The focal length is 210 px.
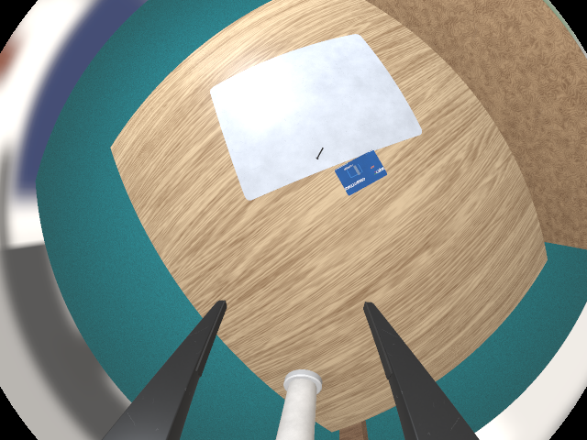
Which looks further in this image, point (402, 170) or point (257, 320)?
point (257, 320)

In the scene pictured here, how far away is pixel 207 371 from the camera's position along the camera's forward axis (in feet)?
4.899

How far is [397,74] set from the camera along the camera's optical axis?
337mm

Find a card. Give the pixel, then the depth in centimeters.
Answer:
(360, 172), 36.0 centimeters

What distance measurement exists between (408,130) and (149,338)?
255.7 centimetres

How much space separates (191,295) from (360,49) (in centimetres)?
68.1

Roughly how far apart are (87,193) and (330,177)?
9.315ft

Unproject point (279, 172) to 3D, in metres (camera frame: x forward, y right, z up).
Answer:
(0.381, -0.026, 0.087)

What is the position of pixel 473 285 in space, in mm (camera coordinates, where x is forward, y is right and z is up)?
(334, 406, -148)

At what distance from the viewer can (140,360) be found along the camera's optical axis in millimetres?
1646

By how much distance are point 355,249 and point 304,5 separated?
2.091ft

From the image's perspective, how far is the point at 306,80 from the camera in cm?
36.4

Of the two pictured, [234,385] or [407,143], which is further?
[234,385]

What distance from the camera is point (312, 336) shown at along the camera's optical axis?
0.388 metres

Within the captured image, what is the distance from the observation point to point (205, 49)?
1.285 ft

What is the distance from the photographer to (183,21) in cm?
137.9

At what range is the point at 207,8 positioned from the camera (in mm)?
1336
